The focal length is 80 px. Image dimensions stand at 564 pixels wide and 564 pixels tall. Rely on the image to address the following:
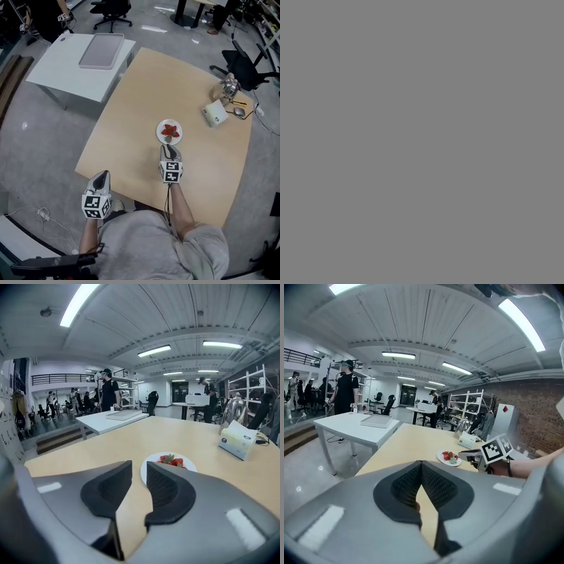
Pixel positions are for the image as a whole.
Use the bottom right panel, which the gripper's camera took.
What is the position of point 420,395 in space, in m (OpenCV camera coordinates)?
(-0.181, -1.774, 5.012)

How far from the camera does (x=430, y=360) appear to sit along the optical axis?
3014 millimetres

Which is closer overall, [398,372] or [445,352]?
[445,352]

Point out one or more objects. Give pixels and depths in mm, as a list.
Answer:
- plate (447, 461): 428 mm

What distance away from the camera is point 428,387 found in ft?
16.206

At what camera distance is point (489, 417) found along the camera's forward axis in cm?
240.3

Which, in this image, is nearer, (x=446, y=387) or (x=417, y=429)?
(x=417, y=429)

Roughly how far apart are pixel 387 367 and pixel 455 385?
168.61 inches

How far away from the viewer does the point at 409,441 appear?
1.926ft

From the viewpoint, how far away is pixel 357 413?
0.949 metres

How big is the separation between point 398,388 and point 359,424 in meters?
4.862

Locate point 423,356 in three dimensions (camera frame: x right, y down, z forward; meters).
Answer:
(-0.005, -2.682, 2.722)

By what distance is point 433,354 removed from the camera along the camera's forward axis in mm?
2493

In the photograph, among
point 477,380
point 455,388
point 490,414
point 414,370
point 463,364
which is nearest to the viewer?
point 490,414

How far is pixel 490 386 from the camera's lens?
2862mm

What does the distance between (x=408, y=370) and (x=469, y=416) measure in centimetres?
421.3

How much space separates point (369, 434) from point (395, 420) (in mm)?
501

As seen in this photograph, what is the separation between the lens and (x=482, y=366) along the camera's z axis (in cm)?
229.1
